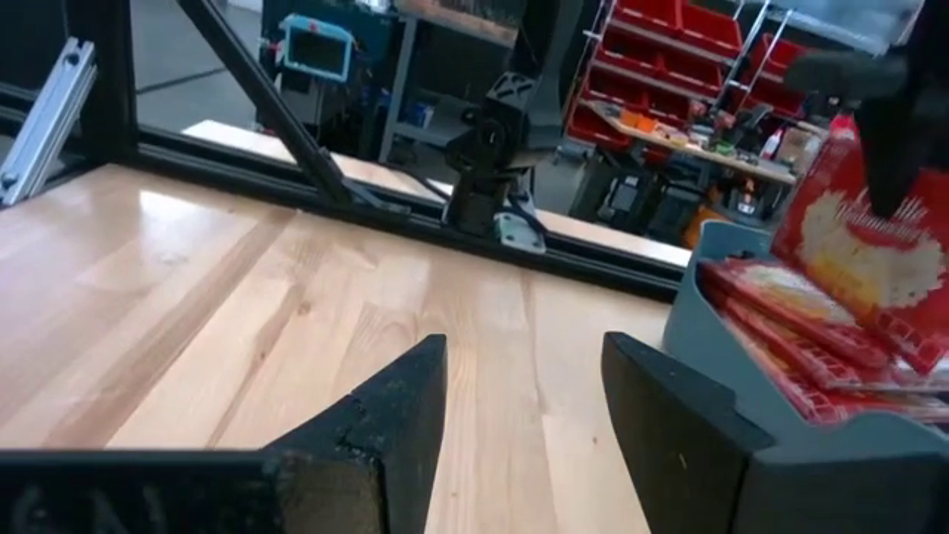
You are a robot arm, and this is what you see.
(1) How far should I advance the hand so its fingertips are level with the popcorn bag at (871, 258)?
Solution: 0.209 m.
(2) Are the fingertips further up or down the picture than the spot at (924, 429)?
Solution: Up.
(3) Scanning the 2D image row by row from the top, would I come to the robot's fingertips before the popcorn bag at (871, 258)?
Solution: No.
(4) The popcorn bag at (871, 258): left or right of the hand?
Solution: Right.
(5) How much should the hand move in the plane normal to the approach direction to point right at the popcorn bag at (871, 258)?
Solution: Right by 0.256 m, down by 0.051 m.
